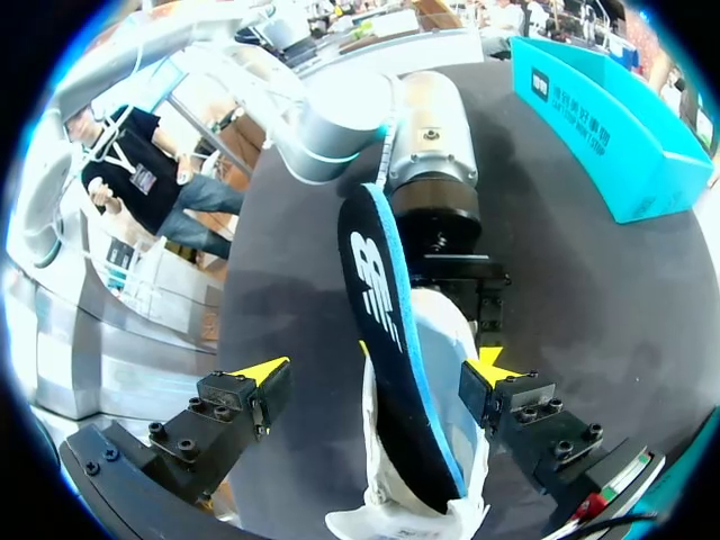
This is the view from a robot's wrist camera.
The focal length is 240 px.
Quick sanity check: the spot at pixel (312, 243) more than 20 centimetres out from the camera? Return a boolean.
True

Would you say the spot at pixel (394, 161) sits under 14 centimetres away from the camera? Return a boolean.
False

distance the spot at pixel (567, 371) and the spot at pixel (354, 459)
24.5 centimetres

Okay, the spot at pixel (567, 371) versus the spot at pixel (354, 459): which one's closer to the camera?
The spot at pixel (567, 371)

